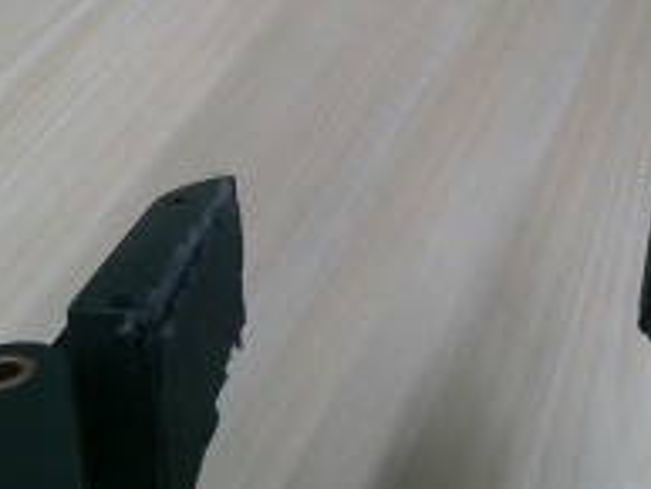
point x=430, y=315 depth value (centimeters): 14.9
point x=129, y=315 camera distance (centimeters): 6.9
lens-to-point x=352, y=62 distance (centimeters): 18.0
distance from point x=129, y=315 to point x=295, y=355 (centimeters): 7.8
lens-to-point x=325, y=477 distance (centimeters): 13.5
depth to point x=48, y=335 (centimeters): 14.7
